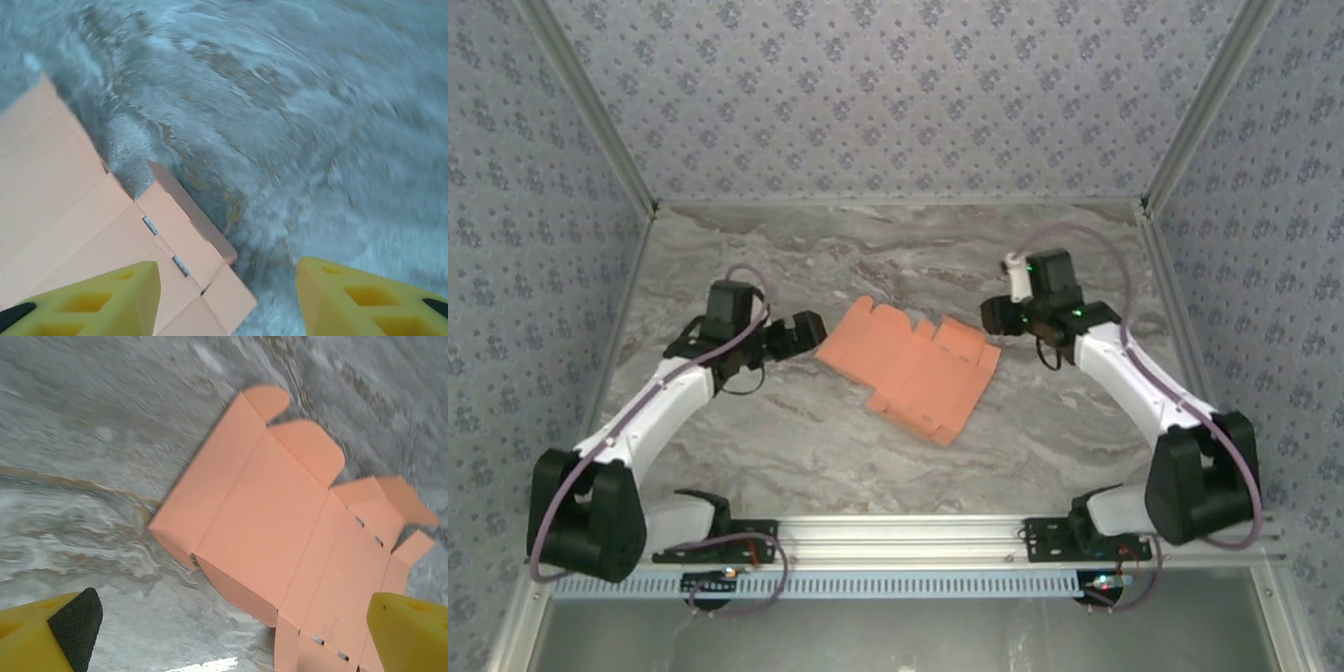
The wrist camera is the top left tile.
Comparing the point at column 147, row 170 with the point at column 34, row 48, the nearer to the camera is the point at column 147, row 170.
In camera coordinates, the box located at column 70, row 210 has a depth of 259 mm.
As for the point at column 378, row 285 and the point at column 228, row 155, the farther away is the point at column 228, row 155.
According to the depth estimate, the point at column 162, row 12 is 312 mm from the camera.
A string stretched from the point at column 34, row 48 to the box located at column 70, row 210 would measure 208 mm.
